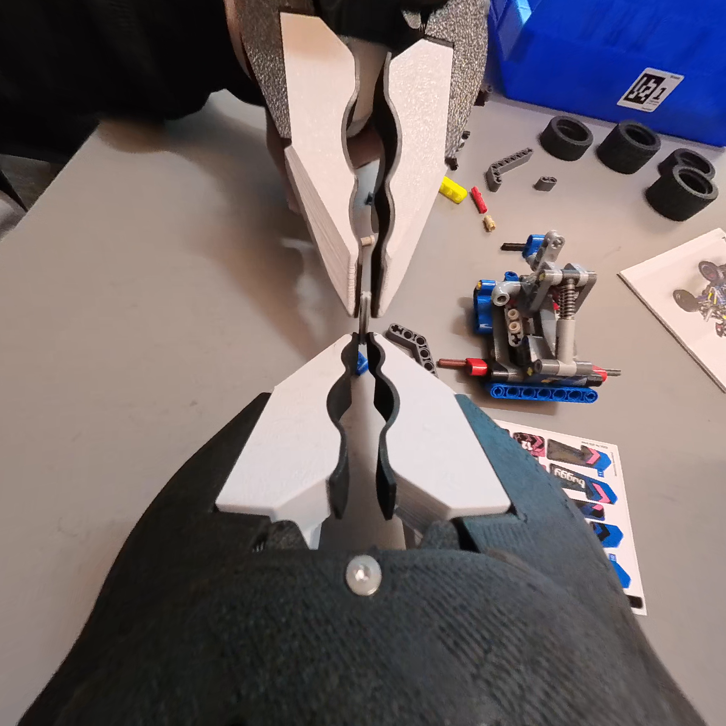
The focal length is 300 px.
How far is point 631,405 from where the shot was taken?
0.188 metres

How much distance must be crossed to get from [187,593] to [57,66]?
0.981 feet

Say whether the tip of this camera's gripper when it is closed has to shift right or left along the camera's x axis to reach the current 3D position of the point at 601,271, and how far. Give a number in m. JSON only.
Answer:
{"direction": "right", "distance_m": 0.181}

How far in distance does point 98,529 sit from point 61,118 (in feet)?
0.946

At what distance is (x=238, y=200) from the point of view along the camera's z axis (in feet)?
0.666

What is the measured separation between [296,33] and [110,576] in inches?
6.25

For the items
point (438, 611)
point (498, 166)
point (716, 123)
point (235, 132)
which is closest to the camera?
point (438, 611)

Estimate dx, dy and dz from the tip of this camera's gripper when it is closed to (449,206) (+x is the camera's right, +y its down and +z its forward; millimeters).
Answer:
(66, -106, 81)

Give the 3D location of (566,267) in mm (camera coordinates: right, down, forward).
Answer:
(103, -48, 153)

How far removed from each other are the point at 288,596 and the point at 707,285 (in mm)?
353

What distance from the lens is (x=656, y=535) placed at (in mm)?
159

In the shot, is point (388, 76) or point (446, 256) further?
point (446, 256)

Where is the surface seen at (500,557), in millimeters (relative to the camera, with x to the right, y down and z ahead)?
(25, 35, 56)

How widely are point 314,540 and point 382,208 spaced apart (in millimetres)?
143

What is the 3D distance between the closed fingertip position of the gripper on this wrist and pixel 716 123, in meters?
0.459

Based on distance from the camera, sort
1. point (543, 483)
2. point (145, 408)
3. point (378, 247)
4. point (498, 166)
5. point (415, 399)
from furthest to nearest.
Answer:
point (498, 166), point (145, 408), point (378, 247), point (415, 399), point (543, 483)

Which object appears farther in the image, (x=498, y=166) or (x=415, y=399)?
(x=498, y=166)

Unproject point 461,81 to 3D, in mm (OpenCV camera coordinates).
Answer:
(37, -107, 116)

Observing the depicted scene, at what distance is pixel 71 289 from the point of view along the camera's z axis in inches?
6.39

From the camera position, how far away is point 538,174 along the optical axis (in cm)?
26.6

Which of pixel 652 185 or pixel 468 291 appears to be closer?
pixel 468 291

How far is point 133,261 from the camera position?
0.572ft

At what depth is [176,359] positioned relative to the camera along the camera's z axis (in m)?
0.157

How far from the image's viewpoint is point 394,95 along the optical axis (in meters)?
0.112

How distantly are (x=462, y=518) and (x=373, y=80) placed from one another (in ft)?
0.561

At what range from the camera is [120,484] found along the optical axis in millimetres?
132

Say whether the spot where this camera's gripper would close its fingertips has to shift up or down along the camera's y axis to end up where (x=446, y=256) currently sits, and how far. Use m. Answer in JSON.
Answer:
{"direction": "up", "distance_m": 0.060}
